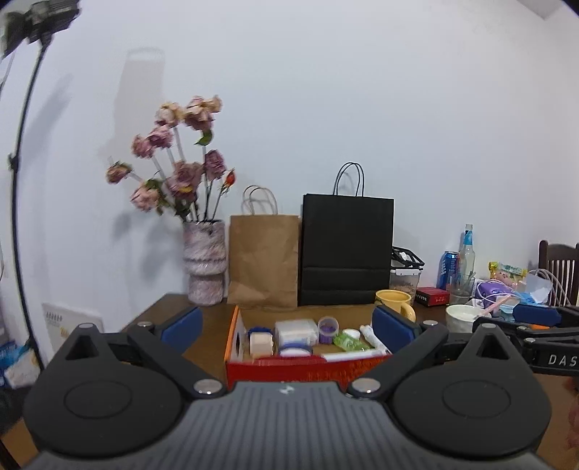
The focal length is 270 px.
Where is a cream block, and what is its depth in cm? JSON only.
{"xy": [262, 344], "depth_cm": 48.2}
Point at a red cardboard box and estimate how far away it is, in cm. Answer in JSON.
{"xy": [289, 367], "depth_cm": 35.7}
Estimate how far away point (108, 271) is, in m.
0.844
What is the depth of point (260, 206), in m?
0.816
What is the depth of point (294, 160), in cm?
80.0
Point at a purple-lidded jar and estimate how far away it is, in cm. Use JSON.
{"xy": [329, 328], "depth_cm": 55.2}
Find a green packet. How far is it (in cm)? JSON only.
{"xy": [349, 342], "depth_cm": 49.9}
